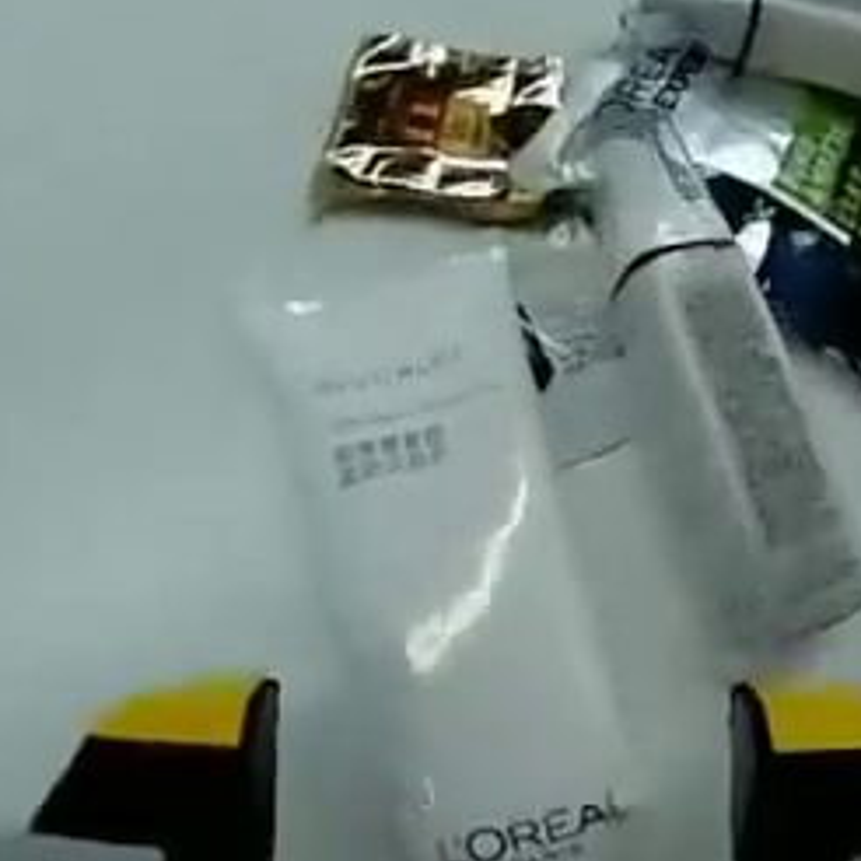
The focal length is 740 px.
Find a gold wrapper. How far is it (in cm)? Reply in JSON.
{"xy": [432, 120], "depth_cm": 19.9}
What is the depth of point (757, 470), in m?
0.135
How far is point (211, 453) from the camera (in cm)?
16.0
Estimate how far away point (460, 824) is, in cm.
10.7
